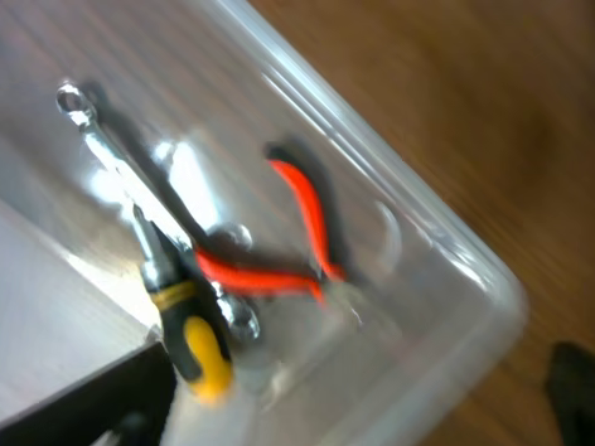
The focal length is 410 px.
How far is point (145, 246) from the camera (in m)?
0.236
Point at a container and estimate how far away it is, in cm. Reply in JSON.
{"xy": [354, 379], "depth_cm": 26.8}
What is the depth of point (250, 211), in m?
0.243
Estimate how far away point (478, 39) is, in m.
0.231
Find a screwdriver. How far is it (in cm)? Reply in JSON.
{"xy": [189, 316], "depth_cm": 22.7}
